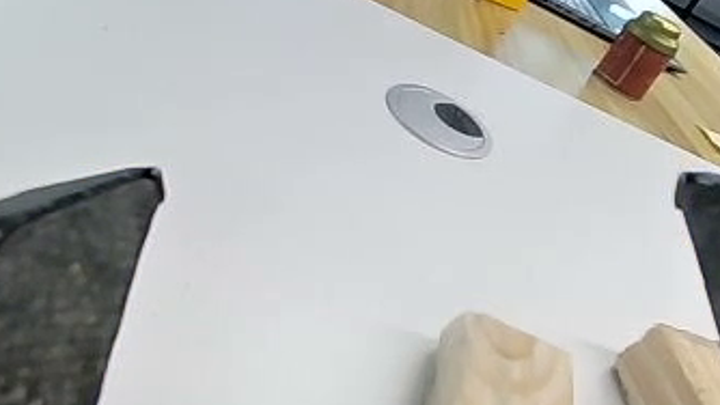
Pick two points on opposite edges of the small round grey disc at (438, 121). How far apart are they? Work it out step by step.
Real size: about 6.1 cm
Opposite edges: (391, 90), (486, 153)
Size in pixels = sqrt((486 - 391)^2 + (153 - 90)^2) = 114 px
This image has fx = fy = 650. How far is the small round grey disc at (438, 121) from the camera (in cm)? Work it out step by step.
Distance from the camera = focal length * real size / size in pixels = 650 * 6.1 / 114 = 34.8 cm
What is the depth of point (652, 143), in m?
0.482
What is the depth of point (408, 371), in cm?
19.4
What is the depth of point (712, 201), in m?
0.086
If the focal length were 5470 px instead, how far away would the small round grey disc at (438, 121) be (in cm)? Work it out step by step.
Distance from the camera = focal length * real size / size in pixels = 5470 * 6.1 / 114 = 292.7 cm
